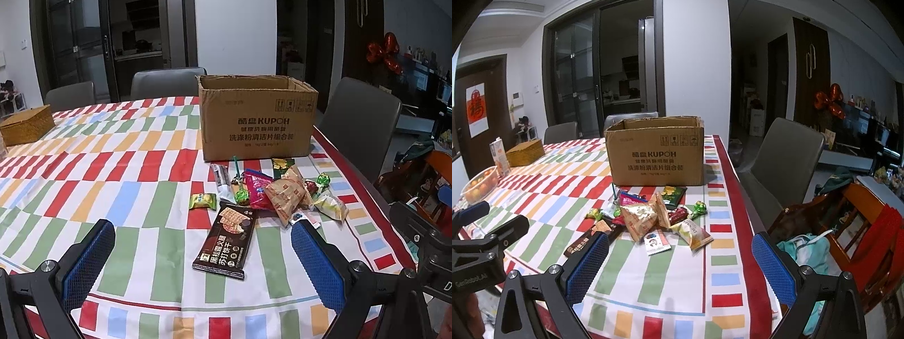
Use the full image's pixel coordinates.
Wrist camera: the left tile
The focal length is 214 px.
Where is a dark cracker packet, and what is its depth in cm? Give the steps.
Pixel: (227, 240)
Endpoints: (207, 234), (250, 244)
Size in pixels = √((250 − 207)² + (244 − 234)²) = 44 px
True size ≈ 5.6 cm
Distance from the camera = focal length × true size ÷ size in pixels = 214 × 5.6 ÷ 44 = 27.2 cm
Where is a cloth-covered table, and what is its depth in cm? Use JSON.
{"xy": [136, 175], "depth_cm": 41.1}
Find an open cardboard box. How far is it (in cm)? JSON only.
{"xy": [257, 118], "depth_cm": 38.4}
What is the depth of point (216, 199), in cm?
33.4
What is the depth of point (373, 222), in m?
0.259
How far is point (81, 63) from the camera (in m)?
1.564
